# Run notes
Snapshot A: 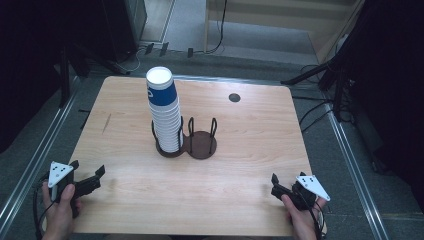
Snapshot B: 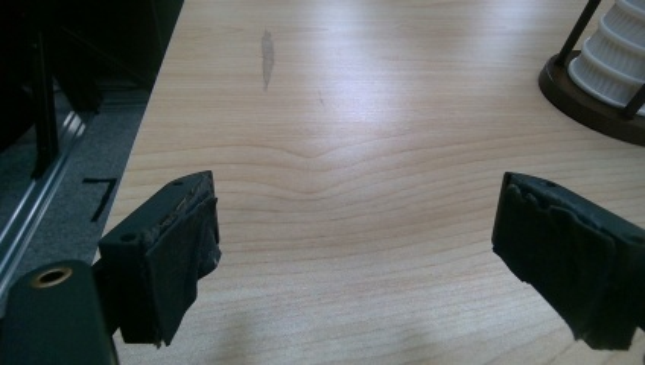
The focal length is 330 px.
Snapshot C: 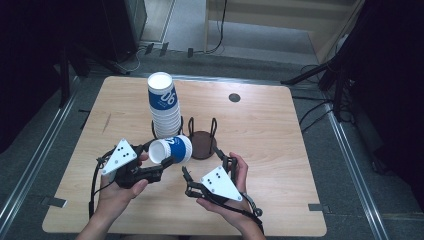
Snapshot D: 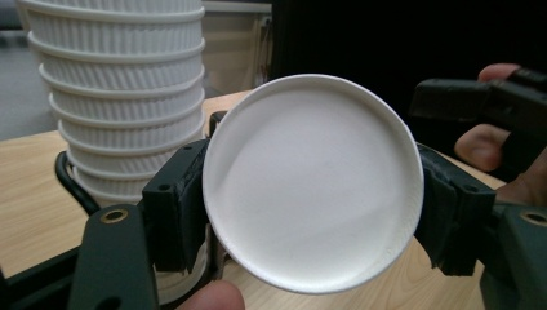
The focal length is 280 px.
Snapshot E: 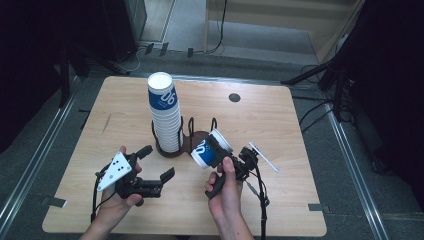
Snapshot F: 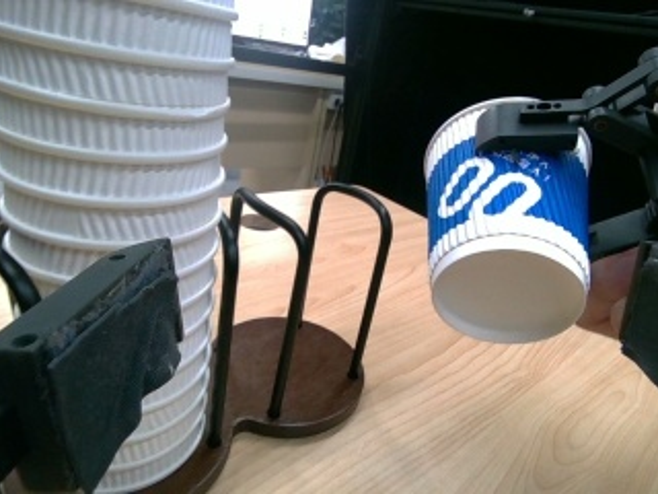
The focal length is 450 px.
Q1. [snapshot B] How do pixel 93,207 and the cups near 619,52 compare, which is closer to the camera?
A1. The cups near 619,52.

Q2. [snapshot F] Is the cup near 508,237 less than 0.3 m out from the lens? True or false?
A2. True.

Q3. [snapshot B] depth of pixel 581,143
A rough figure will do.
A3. 0.20 m.

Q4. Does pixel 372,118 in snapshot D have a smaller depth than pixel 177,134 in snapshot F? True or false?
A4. True.

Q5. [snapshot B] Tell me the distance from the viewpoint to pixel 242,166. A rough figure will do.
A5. 0.17 m.

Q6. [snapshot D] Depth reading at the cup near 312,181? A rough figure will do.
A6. 0.09 m.

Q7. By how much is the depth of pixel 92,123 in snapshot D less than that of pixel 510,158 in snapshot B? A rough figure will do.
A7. 0.05 m.

